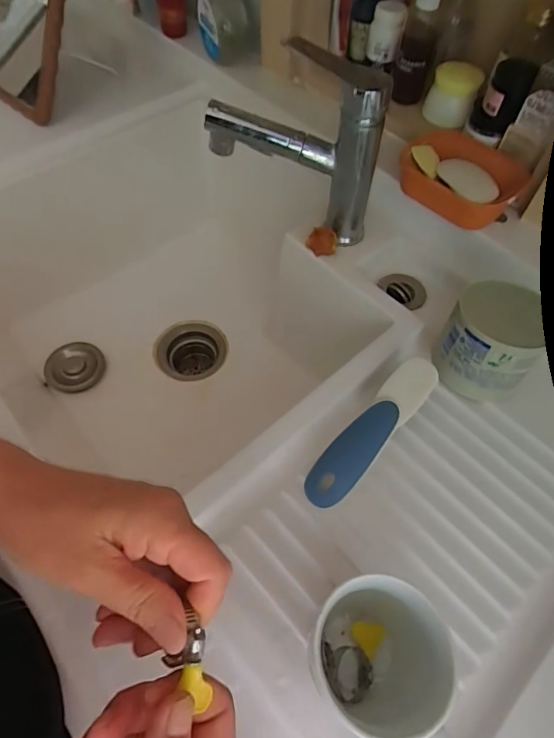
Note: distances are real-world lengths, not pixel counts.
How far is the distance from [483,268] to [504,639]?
0.372 meters

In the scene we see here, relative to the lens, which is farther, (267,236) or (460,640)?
(267,236)

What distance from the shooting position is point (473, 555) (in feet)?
1.236

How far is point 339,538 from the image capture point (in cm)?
38.3

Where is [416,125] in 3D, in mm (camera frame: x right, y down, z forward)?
(182, -319, 584)

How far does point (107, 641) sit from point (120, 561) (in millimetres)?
59

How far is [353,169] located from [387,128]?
0.561 ft

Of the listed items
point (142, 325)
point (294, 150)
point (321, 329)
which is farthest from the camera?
point (142, 325)

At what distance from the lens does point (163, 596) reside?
8.28 inches

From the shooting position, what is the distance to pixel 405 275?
21.85 inches

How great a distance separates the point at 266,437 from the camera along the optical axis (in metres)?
0.411

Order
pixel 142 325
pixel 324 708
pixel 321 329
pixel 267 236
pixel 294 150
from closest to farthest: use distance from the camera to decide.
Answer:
pixel 324 708 < pixel 294 150 < pixel 321 329 < pixel 267 236 < pixel 142 325

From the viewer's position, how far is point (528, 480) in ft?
1.342

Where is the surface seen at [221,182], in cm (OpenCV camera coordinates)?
(-8.6, -28.8, 69.1)

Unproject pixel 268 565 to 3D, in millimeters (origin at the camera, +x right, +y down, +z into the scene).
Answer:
(-7, 161, 369)

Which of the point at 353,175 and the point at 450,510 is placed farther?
the point at 353,175

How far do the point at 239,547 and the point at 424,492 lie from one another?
17.2 cm

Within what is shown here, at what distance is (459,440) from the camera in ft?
1.394

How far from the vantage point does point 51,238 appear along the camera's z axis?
0.679m

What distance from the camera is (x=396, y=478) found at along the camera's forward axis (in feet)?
1.340

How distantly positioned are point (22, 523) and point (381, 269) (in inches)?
18.70

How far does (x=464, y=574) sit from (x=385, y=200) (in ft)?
1.374

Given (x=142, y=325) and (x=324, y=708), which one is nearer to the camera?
(x=324, y=708)
